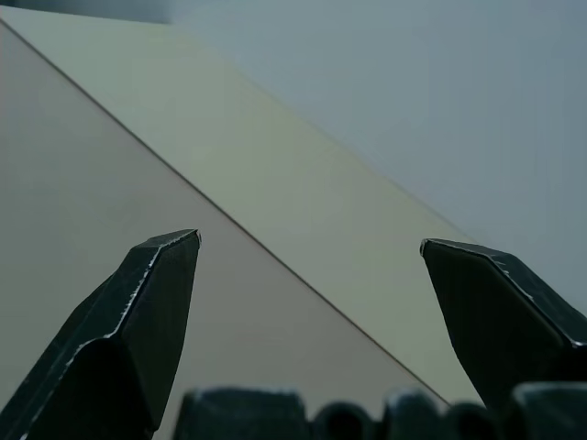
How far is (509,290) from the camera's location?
0.216ft

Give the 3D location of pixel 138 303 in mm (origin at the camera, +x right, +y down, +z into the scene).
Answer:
(-26, 14, 61)

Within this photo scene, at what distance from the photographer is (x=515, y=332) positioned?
65mm

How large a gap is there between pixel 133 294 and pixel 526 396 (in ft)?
0.20

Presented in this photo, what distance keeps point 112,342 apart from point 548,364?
2.77 inches

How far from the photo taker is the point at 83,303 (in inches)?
2.45

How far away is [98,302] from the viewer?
61 millimetres

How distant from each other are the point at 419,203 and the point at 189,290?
646 mm

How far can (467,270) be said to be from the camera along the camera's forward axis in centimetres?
7.9

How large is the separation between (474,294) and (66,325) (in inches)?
3.05

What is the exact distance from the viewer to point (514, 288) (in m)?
0.07

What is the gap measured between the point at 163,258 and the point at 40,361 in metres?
0.03

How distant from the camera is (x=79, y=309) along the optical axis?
0.200ft

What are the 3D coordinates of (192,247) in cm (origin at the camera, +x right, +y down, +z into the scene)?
(-2.6, 0.8, 9.7)

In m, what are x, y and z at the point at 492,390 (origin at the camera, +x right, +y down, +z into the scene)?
(0.040, 0.034, 0.071)

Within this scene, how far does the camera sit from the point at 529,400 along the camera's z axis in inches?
1.97

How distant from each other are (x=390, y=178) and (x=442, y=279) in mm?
612

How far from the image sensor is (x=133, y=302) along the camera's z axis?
61 millimetres
